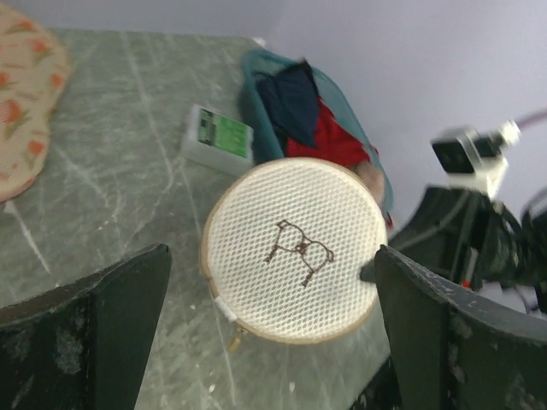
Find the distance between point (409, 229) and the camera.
13.1 in.

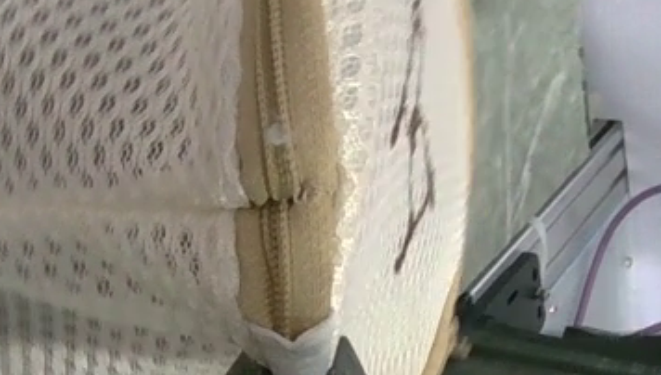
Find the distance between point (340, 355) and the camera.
4.9 in.

